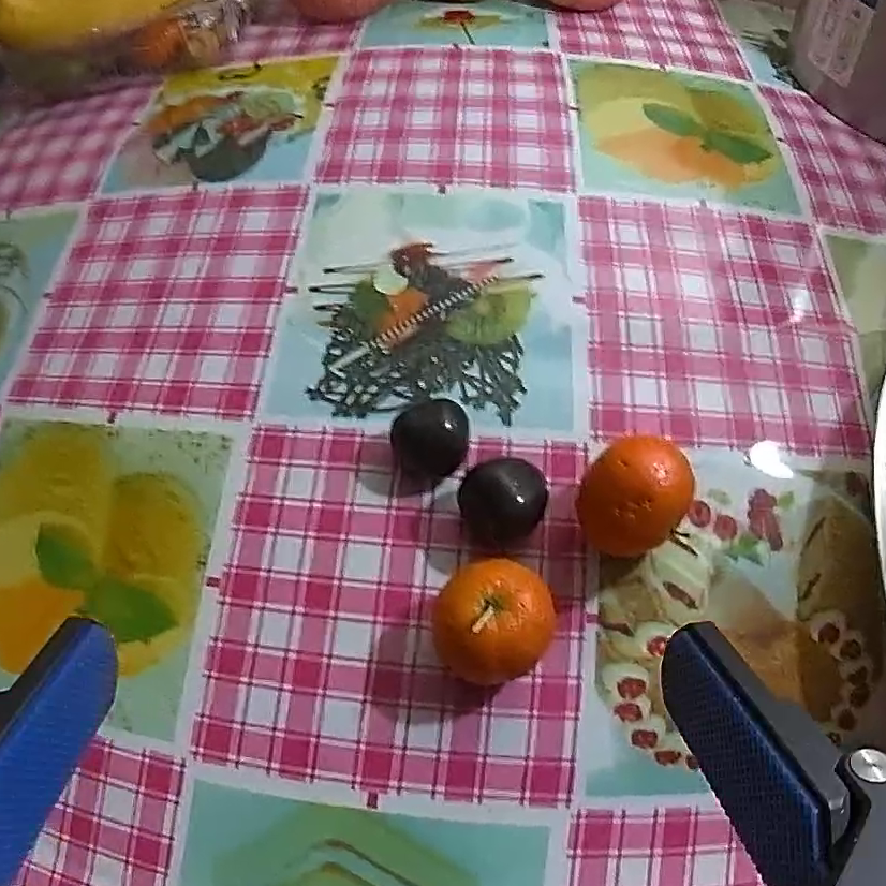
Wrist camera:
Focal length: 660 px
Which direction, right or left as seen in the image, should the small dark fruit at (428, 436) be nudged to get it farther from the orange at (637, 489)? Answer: Left
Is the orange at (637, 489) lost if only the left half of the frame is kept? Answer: Yes
